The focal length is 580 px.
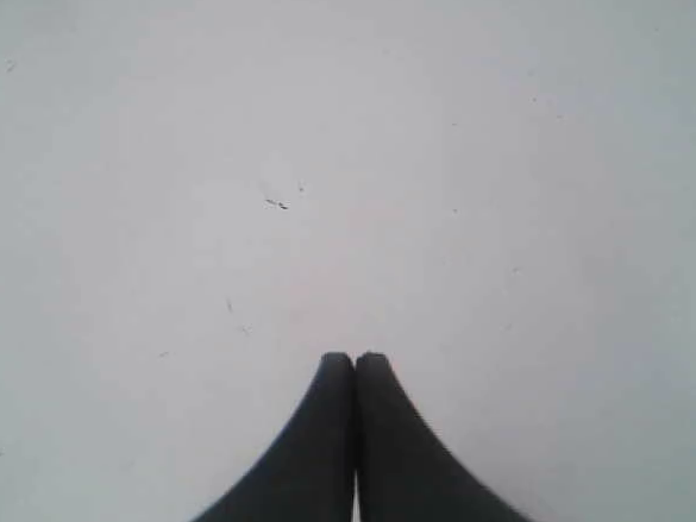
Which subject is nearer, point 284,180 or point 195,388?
point 195,388

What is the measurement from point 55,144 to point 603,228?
324 mm

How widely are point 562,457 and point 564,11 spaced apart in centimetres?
34.2

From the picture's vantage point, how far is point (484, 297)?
272 millimetres

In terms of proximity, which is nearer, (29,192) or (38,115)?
(29,192)

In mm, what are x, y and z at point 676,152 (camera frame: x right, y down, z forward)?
(183, -60, 328)

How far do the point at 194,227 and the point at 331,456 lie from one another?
0.816ft

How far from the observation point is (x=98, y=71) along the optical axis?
419mm

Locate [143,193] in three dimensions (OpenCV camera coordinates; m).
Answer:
(-0.116, -0.039, 0.331)

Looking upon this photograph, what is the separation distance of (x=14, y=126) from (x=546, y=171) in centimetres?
33.3

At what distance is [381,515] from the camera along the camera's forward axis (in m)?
0.068

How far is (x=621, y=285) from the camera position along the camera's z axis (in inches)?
10.73

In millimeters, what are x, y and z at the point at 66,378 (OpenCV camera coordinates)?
(-122, 51, 258)

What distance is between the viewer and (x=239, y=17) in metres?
0.459

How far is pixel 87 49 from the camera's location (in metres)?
0.440

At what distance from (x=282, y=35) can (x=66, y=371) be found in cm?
29.2

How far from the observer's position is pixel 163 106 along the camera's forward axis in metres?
0.387

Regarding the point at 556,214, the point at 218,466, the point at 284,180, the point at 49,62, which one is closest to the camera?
the point at 218,466

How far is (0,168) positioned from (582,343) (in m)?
0.336

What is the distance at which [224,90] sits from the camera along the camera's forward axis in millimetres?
395

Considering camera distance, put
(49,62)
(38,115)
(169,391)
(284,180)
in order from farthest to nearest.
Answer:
(49,62), (38,115), (284,180), (169,391)

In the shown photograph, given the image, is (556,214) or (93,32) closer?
(556,214)

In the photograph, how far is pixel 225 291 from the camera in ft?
0.927
